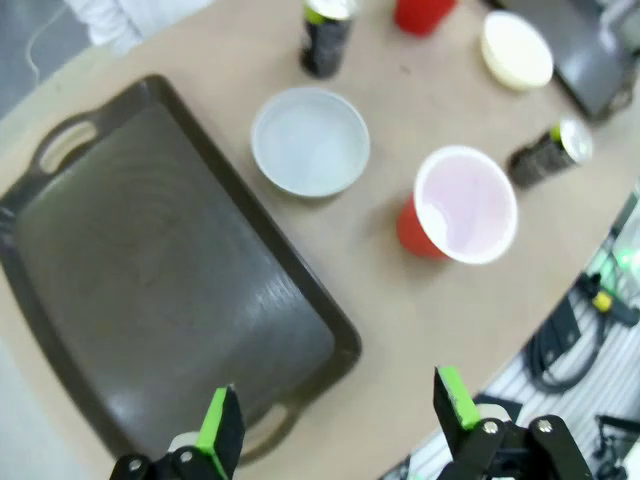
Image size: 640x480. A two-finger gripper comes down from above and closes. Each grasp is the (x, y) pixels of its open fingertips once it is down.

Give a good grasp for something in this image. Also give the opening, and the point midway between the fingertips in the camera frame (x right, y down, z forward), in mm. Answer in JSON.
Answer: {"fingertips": [[544, 120], [575, 177]], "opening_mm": 72, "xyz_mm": [266, -107, 329]}

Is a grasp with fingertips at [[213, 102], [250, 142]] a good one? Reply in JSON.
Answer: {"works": false, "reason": "finger_hits_object"}

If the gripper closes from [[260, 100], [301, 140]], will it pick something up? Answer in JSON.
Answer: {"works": true}

